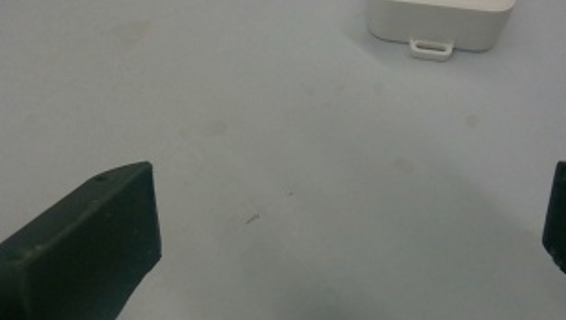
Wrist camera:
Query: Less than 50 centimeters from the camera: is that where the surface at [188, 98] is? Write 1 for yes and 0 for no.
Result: 1
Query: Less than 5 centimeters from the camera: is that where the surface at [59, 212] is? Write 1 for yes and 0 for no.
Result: 0
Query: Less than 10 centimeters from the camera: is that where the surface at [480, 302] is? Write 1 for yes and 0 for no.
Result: 0
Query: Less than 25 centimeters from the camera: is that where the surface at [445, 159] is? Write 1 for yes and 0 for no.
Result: 1
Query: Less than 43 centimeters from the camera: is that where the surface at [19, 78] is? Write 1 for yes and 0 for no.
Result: 1
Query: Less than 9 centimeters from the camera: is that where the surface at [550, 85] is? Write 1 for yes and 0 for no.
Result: 0
